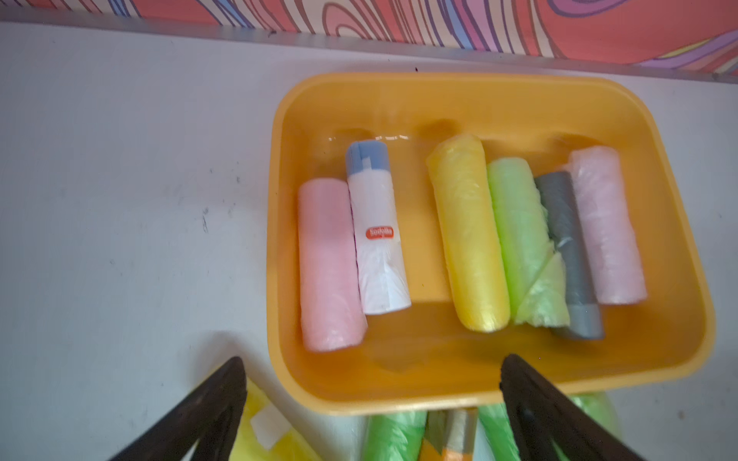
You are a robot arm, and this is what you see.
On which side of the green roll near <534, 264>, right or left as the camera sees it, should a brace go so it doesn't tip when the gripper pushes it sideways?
right
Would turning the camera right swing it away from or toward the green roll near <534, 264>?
toward
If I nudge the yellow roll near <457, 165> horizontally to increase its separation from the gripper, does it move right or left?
right
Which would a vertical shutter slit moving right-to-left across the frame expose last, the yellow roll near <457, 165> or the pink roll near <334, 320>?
the pink roll
